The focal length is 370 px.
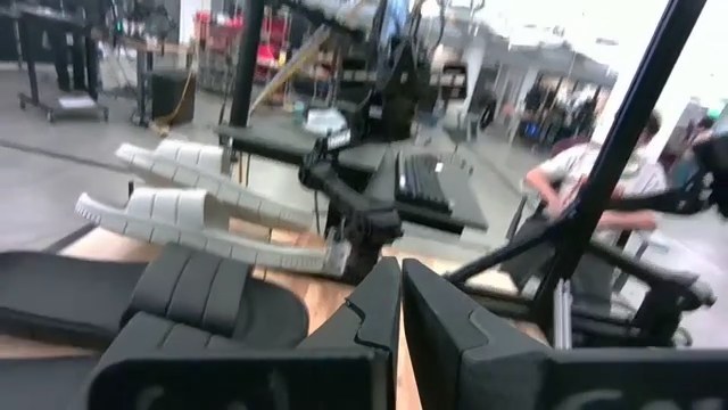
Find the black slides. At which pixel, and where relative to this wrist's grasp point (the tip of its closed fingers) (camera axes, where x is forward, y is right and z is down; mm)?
(171, 297), offset (171, -160, 49)

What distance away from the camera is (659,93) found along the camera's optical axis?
54.5cm

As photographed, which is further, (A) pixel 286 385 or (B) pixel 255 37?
(B) pixel 255 37

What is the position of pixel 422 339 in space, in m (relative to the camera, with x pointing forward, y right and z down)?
(0.081, 0.012, 0.029)

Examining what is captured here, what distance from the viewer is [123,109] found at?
4.135 metres

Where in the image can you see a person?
(580, 181)

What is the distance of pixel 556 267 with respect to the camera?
679mm

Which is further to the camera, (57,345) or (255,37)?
(255,37)

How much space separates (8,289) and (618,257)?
2.988ft

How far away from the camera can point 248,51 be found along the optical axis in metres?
0.957

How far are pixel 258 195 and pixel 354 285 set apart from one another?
0.338 m

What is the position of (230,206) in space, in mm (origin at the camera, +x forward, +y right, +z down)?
(433, -161, -2)

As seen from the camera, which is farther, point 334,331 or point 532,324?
point 532,324

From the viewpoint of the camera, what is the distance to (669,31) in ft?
1.698

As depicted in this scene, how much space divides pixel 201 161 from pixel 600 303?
2.732 feet

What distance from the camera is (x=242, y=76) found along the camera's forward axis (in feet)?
3.214

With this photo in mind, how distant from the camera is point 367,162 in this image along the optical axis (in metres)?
1.000

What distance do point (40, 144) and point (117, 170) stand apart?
2.490 ft

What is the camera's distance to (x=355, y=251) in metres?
0.705
